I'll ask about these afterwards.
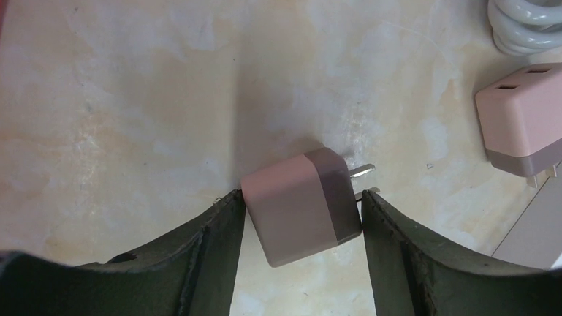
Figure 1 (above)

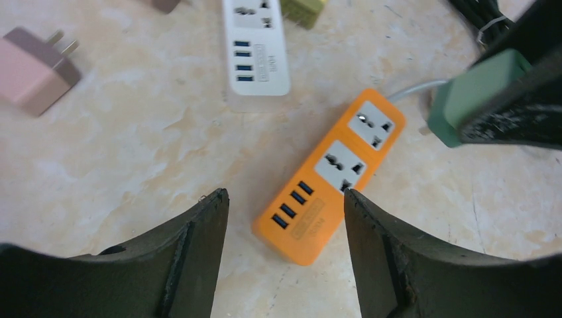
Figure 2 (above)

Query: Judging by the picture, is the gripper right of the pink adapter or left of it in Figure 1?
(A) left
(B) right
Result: A
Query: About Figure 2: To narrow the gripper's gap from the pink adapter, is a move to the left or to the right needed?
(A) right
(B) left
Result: B
